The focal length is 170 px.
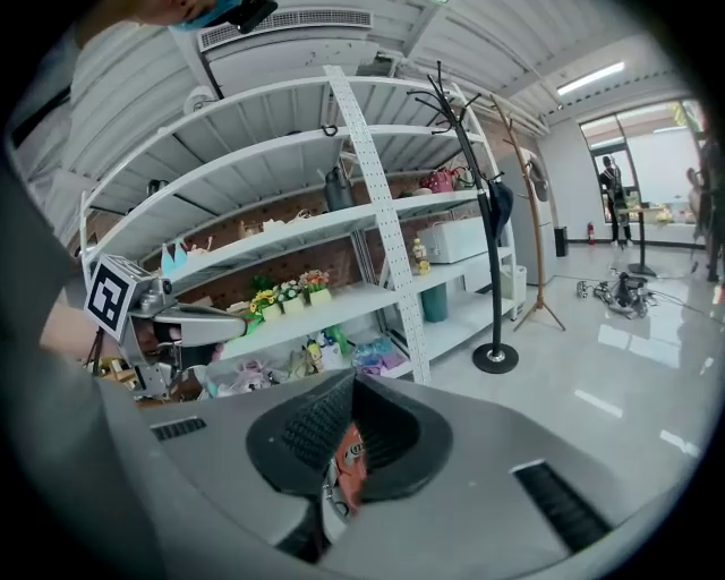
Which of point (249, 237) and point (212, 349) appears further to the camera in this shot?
point (249, 237)

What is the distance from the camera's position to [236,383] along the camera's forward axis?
3.037ft

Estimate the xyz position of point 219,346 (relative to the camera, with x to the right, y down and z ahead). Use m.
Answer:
(-0.194, 0.079, 0.190)

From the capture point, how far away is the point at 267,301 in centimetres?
92.0

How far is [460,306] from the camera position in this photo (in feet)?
4.346

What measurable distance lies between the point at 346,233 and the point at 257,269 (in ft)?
2.463

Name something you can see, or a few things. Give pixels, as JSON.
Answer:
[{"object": "vacuum cleaner", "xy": [349, 462]}]

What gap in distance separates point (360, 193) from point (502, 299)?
147.4 centimetres

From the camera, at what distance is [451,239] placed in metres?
0.936

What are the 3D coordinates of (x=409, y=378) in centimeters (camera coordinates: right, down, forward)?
(31.9, 57.8, 100.3)

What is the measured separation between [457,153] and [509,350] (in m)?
1.531

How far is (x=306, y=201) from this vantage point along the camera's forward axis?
4.033 ft

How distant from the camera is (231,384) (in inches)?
40.45

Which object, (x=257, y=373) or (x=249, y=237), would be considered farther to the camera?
(x=257, y=373)

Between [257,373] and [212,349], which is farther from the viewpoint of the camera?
[257,373]

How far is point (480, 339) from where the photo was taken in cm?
109.9

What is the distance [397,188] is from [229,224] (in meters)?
1.448

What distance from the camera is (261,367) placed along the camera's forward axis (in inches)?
42.58
